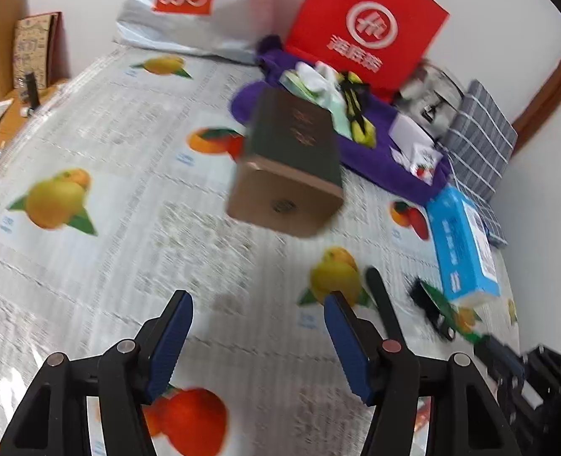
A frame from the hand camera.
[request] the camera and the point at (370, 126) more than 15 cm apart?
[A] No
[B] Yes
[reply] B
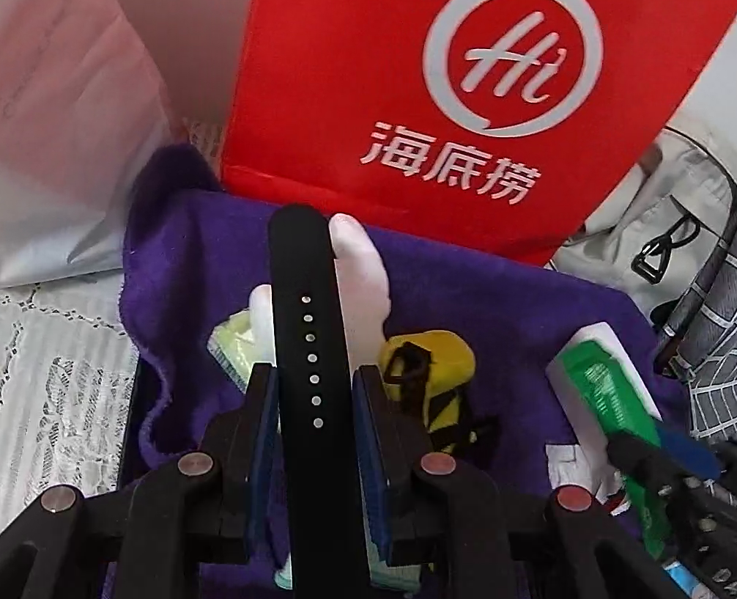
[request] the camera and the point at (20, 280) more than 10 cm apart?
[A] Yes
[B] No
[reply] A
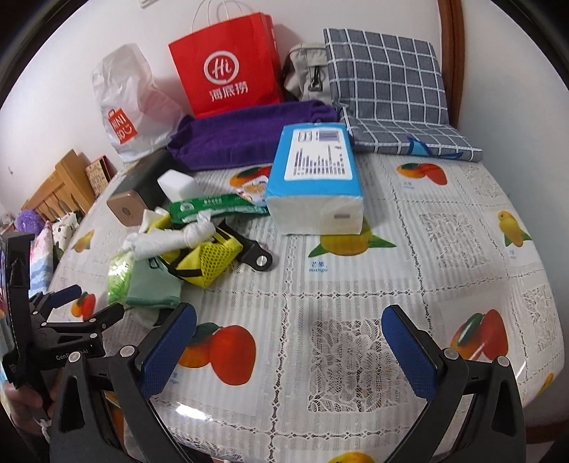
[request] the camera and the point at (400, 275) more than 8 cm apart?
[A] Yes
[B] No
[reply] A
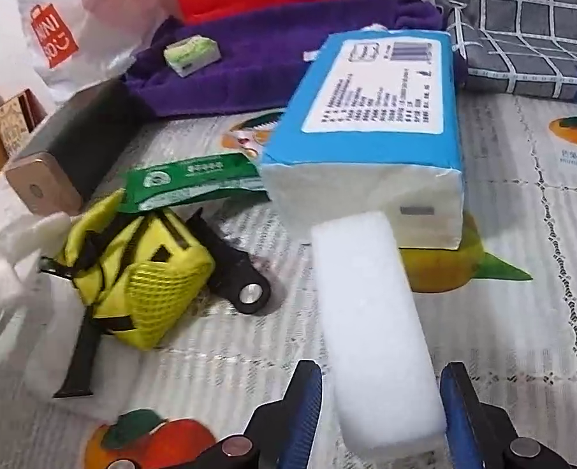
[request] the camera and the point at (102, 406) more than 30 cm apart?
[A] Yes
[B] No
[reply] B
